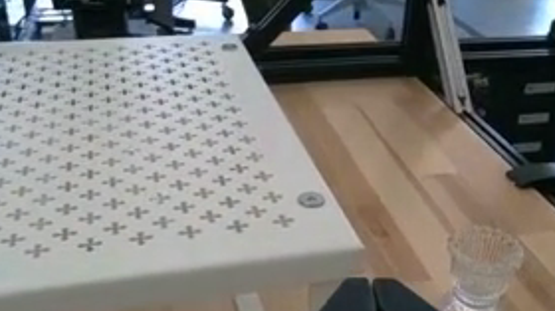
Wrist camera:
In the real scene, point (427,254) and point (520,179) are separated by 6.3 inches, point to point.
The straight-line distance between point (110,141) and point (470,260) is 7.6 inches.
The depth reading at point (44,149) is 11.1 inches.
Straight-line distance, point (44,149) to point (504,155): 19.7 inches.
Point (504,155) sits 25.8 inches from the camera.
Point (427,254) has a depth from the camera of 19.6 inches.
